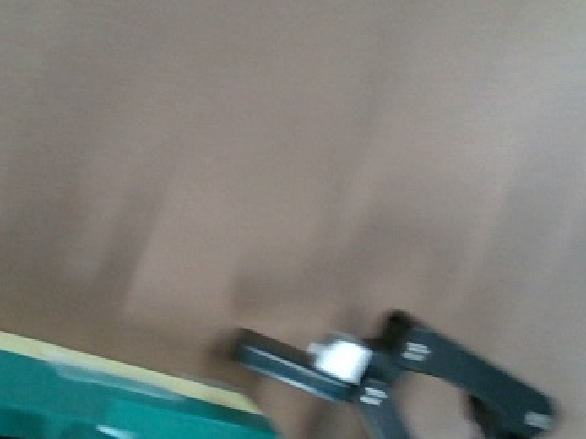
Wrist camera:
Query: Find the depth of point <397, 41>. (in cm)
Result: 23.6 centimeters, roughly.
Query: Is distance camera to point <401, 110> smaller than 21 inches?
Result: Yes
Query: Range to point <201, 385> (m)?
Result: Roughly 0.214 meters.
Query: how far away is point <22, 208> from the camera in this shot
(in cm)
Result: Somewhere near 18.0 centimeters.
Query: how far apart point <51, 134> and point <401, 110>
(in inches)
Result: I'd say 4.9 inches.
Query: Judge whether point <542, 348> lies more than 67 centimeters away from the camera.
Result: No
